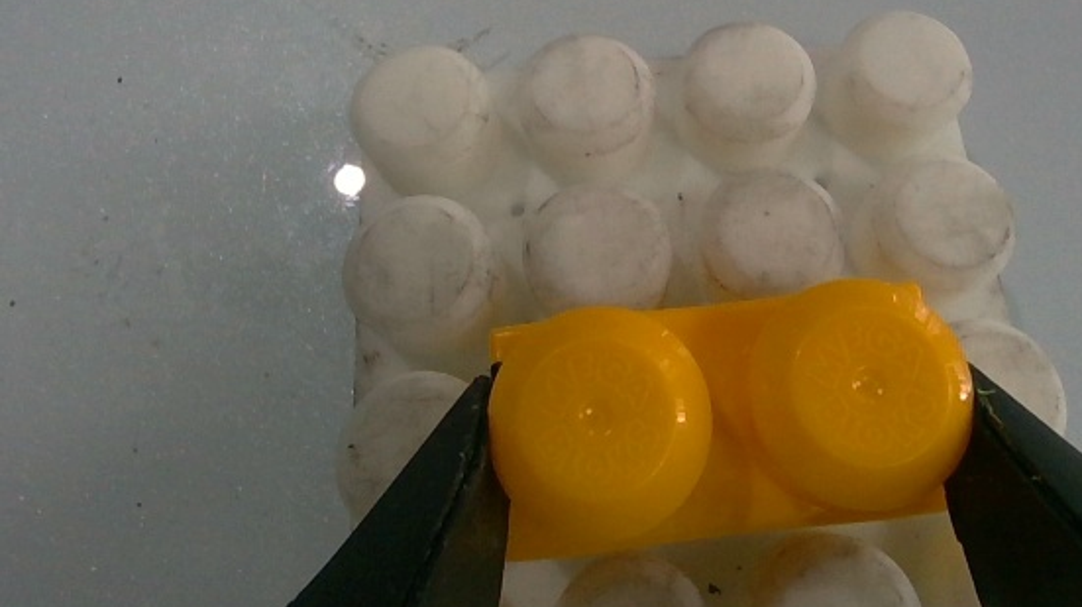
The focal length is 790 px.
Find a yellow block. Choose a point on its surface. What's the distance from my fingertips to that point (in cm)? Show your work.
Where the fingertips would meet: at (697, 369), depth ≈ 10.2 cm
Yellow block: at (813, 407), depth ≈ 8.6 cm
Forward = object depth - fingertip depth = 8.6 - 10.2 = -1.6 cm
Right of the fingertips ≈ 1.1 cm
Down from the fingertips ≈ 0.1 cm
Total distance = sqrt(forward^2 + right^2 + down^2) = sqrt((-1.6)^2 + 1.1^2 + 0.1^2) = 1.9 cm
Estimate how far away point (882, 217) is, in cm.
13.7
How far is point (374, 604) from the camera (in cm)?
6.4
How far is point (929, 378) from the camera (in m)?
0.086
